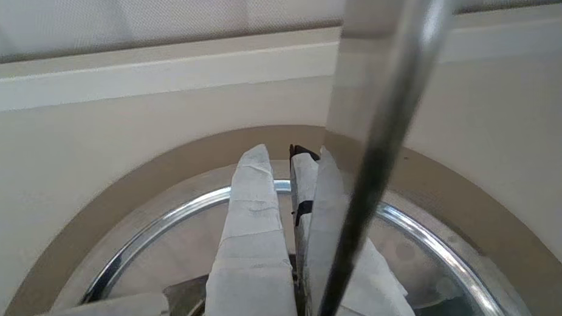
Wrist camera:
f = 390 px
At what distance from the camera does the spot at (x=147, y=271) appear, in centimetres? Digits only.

20.3

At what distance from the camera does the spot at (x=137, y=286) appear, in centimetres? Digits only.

19.9

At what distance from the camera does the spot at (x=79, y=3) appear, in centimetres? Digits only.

22.8

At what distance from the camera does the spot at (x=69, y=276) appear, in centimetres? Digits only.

19.5

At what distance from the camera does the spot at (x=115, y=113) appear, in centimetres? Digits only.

25.9

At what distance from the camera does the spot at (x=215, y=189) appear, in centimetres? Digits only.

22.2

